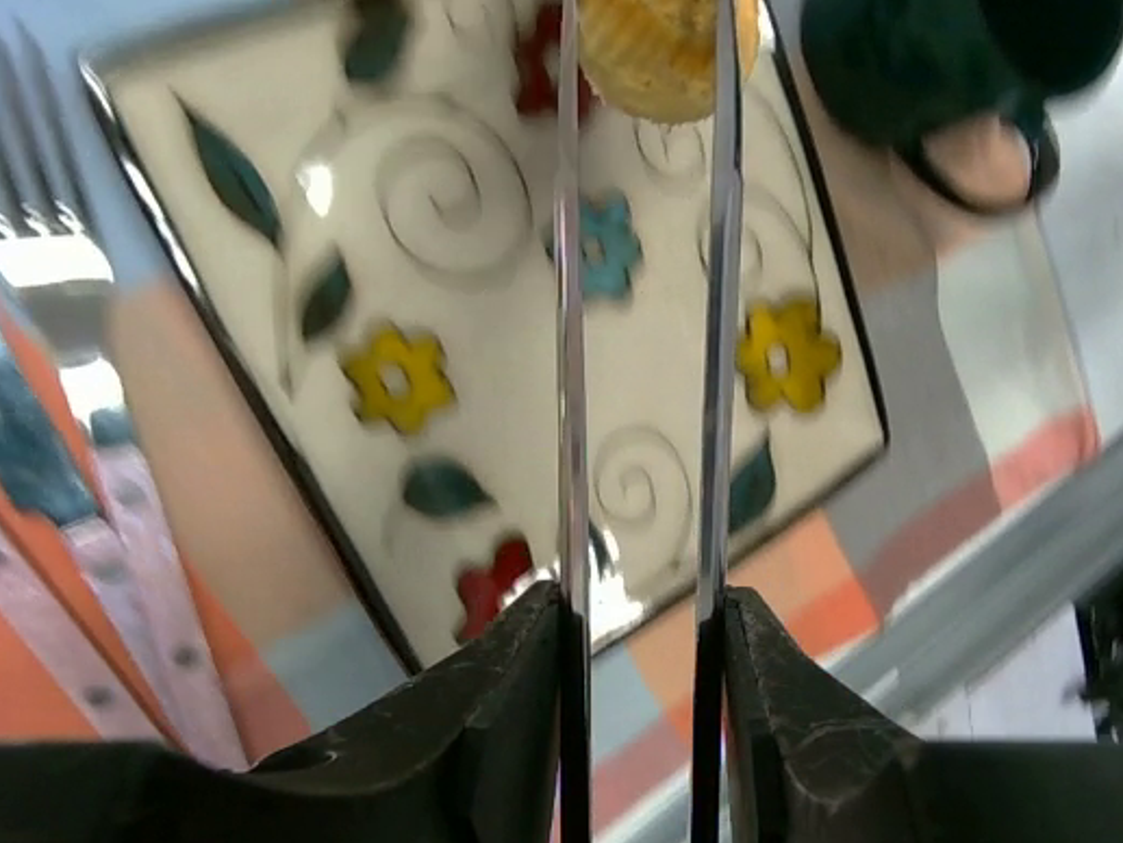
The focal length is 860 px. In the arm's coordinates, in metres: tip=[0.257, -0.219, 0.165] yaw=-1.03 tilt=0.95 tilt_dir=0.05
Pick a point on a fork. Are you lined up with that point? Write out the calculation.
Fork: pixel (111, 520)
Where the gripper would land if lowered straight down: (419, 530)
Gap right in the image ≈ -0.081 m
Gap up in the image ≈ 0.008 m
Image right, in the arm's axes = (cos(yaw), sin(yaw)) = (cos(-1.03), sin(-1.03)) = (0.515, -0.857)
Image up, in the arm's axes = (-sin(yaw), cos(yaw)) = (0.857, 0.515)
Move = gap right · image right + gap up · image up = -0.081 · (0.515, -0.857) + 0.008 · (0.857, 0.515) = (-0.035, 0.074) m
New position = tip + move = (0.257, -0.219) + (-0.035, 0.074) = (0.222, -0.145) m
Distance to move = √((-0.035)² + 0.074²) = 0.082 m
Lined up (within 0.02 m)? 0.082 ≥ 0.02, so no
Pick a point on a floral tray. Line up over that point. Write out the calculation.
Floral tray: pixel (337, 153)
Where the gripper would land if lowered straight down: (419, 530)
Gap right in the image ≈ -0.022 m
Gap up in the image ≈ 0.109 m
Image right, in the arm's axes = (cos(yaw), sin(yaw)) = (cos(-1.03), sin(-1.03)) = (0.515, -0.857)
Image up, in the arm's axes = (-sin(yaw), cos(yaw)) = (0.857, 0.515)
Move = gap right · image right + gap up · image up = -0.022 · (0.515, -0.857) + 0.109 · (0.857, 0.515) = (0.082, 0.075) m
New position = tip + move = (0.257, -0.219) + (0.082, 0.075) = (0.339, -0.144) m
Distance to move = √(0.082² + 0.075²) = 0.111 m
Lined up before moving (within 0.02 m)? 0.111 ≥ 0.02, so no
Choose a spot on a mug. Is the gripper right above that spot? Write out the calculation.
Mug: pixel (906, 55)
Where the gripper would land if lowered straight down: (419, 530)
Gap right in the image ≈ 0.159 m
Gap up in the image ≈ 0.161 m
Image right, in the arm's axes = (cos(yaw), sin(yaw)) = (cos(-1.03), sin(-1.03)) = (0.515, -0.857)
Image up, in the arm's axes = (-sin(yaw), cos(yaw)) = (0.857, 0.515)
Move = gap right · image right + gap up · image up = 0.159 · (0.515, -0.857) + 0.161 · (0.857, 0.515) = (0.220, -0.053) m
New position = tip + move = (0.257, -0.219) + (0.220, -0.053) = (0.477, -0.272) m
Distance to move = √(0.220² + (-0.053)²) = 0.226 m
Lined up (within 0.02 m)? 0.226 ≥ 0.02, so no
